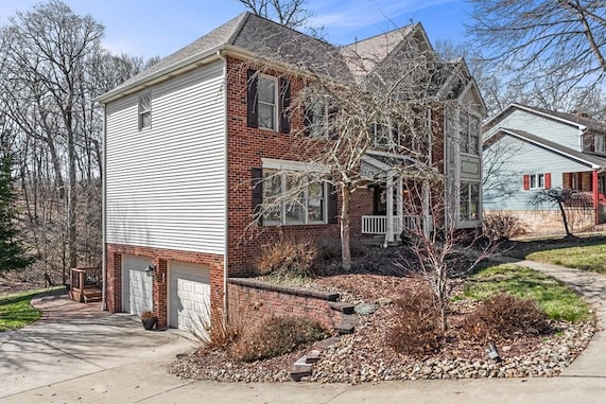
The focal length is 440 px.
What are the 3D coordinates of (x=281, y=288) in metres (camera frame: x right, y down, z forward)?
(-0.47, 1.91, 9.56)

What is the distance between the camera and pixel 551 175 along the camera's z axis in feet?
86.7

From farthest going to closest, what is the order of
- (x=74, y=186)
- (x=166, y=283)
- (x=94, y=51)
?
(x=94, y=51), (x=74, y=186), (x=166, y=283)

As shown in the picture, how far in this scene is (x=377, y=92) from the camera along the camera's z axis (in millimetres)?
10893

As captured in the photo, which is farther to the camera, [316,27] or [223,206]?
[316,27]

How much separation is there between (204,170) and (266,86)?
2982 millimetres

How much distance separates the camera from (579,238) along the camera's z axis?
1913 cm

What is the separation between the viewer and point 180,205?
12709mm

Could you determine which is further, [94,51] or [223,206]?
[94,51]

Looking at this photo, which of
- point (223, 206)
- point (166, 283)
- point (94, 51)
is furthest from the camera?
point (94, 51)

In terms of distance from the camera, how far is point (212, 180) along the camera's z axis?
1157 cm

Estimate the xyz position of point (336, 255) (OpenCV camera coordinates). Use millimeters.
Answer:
(957, 1496, 12293)

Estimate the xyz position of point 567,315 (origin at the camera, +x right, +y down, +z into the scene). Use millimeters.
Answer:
(4643, 1996, 7634)

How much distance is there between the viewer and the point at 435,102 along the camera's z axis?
11315 millimetres

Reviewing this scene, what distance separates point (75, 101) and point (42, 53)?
3019 millimetres

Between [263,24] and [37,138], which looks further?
[37,138]

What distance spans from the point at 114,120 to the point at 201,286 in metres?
7.42

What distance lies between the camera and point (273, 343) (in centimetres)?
783

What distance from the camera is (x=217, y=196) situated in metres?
11.4

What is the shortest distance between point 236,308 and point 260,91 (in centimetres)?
590

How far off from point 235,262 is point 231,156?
2.74m

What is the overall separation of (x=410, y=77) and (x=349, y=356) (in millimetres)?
7501

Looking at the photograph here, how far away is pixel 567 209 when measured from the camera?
25222mm
